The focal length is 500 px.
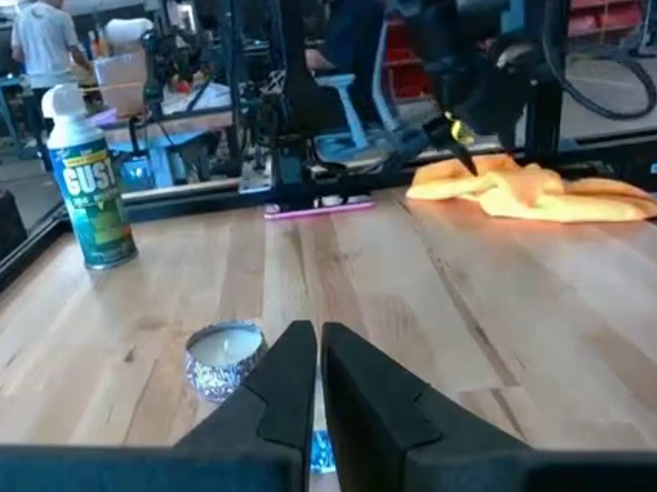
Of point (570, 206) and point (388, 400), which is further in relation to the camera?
point (570, 206)

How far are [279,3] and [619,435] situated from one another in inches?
23.49

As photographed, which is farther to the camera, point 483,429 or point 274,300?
point 274,300

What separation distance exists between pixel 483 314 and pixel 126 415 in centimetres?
29.6

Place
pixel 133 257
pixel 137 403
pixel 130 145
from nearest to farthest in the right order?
pixel 137 403 → pixel 133 257 → pixel 130 145

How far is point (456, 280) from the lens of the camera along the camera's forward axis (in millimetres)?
490

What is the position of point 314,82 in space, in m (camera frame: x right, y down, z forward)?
(-0.022, -0.230, 0.707)

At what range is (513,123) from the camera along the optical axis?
509 mm

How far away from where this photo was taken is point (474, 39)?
47.5cm

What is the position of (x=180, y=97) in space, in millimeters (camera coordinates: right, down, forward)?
(-705, -706, 2307)

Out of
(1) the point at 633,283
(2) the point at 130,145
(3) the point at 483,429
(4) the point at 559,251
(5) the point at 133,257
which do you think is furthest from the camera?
(2) the point at 130,145

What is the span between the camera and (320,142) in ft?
2.46

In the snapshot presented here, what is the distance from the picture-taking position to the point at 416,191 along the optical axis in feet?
2.31

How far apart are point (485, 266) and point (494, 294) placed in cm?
5.3

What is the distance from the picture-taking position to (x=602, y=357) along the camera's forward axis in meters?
0.37

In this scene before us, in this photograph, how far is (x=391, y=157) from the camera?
756mm

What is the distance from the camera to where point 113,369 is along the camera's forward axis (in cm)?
39.7

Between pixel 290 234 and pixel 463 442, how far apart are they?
1.919 ft

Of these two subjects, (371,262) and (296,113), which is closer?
(371,262)

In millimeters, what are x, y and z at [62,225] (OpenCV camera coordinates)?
(-411, -33, 723)

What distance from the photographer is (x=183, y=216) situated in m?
0.74

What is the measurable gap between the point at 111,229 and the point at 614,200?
1.877 feet

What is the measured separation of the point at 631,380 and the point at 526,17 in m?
0.29
